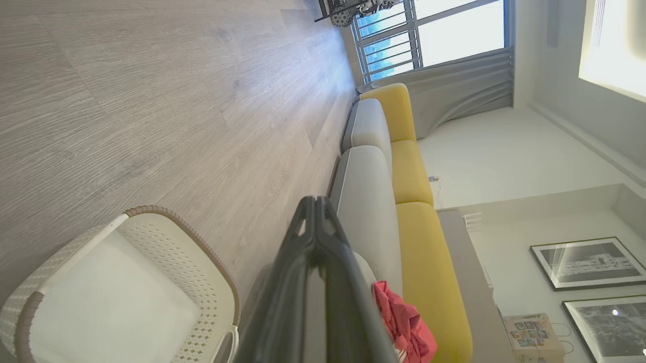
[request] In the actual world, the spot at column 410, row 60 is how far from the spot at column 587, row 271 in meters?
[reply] Around 3.09m.
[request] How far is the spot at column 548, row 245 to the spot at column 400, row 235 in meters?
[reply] About 1.32m, straight-line.
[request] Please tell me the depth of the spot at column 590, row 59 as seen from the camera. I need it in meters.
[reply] Roughly 2.21m from the viewpoint.
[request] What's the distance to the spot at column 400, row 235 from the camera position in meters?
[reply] About 1.77m from the camera.
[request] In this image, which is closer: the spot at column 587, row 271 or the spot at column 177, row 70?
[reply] The spot at column 177, row 70 is closer to the camera.
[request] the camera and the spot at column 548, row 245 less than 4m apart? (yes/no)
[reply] Yes
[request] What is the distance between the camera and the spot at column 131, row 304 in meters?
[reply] Estimated at 0.39m.
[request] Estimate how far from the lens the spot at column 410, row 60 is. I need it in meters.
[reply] Approximately 3.56m.
